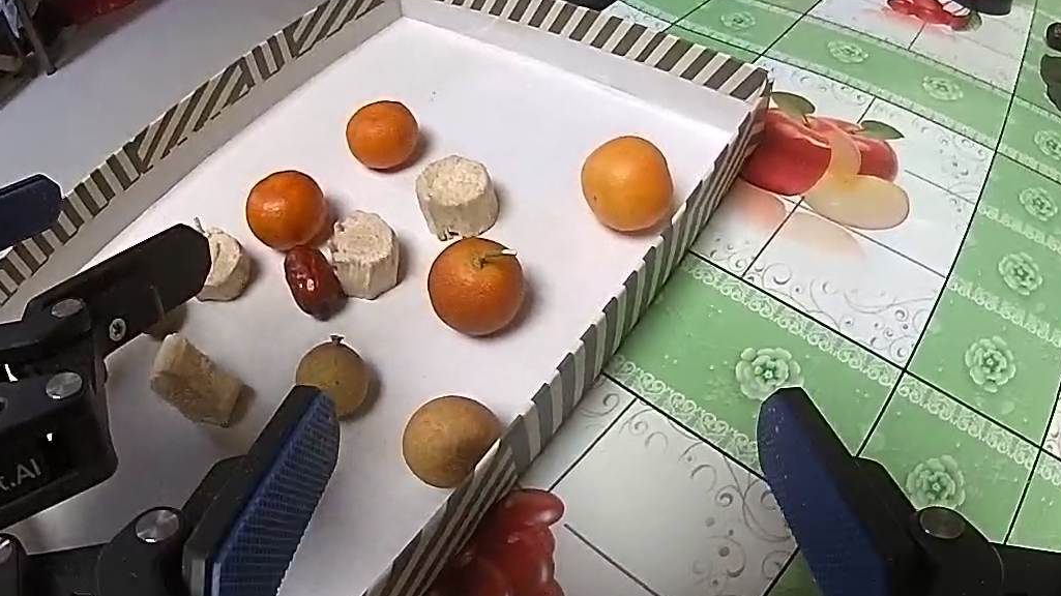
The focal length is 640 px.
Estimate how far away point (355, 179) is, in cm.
26.7
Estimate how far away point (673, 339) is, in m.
0.206
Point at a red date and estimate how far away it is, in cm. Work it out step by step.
Position in the image: (312, 278)
Edges: (295, 246), (330, 317)
Size in the image = sqrt((330 - 295)^2 + (317 - 246)^2) = 79 px
Physical size: about 2.8 cm
Distance from the camera = focal length * physical size / size in the image = 640 * 2.8 / 79 = 22.7 cm
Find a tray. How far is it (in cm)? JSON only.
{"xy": [519, 82], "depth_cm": 30.4}
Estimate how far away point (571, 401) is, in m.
0.185
